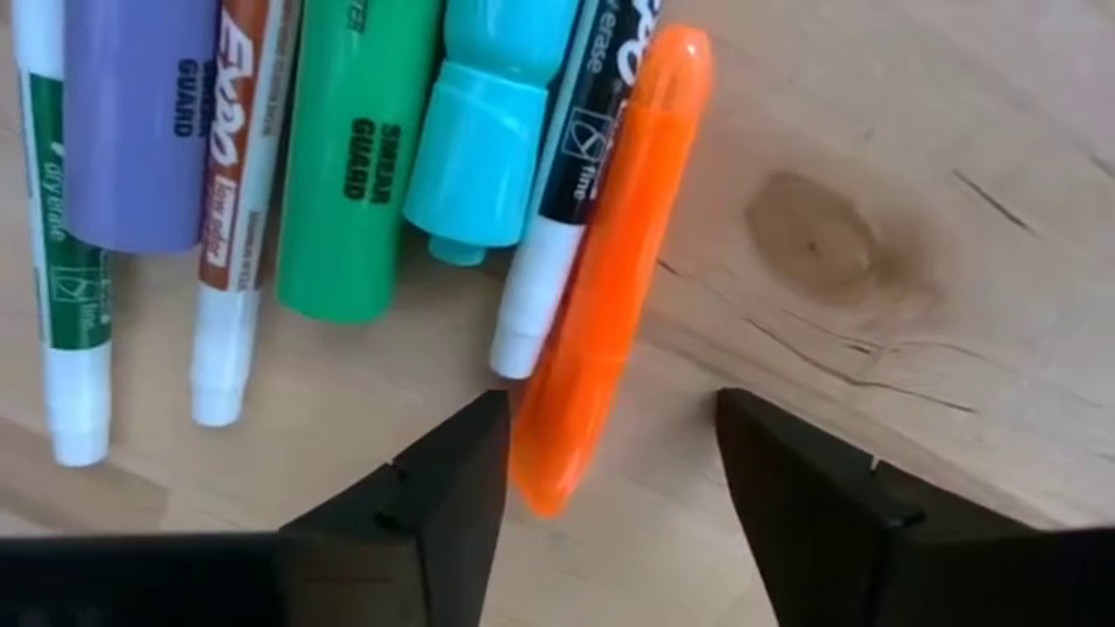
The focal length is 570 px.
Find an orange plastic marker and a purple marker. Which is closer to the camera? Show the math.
Orange plastic marker: pixel (570, 389), depth ≈ 10.0 cm
Purple marker: pixel (141, 42), depth ≈ 7.6 cm
Depths: 7.6 < 10.0
Answer: purple marker
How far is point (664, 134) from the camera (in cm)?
8.3
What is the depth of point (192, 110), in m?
0.081
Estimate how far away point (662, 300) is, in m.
0.102
